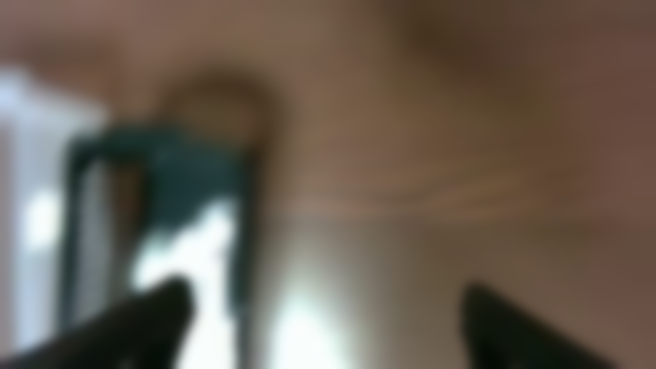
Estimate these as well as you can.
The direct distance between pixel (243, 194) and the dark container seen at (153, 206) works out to 8.8 centimetres.
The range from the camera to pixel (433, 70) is 29.1 centimetres.
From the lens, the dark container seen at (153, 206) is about 31.2 centimetres away.
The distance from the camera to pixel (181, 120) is 31.2 centimetres.
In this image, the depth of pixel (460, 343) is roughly 29.7 centimetres.
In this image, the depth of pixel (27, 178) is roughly 32.2 centimetres.
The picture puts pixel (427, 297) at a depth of 29.8 centimetres.
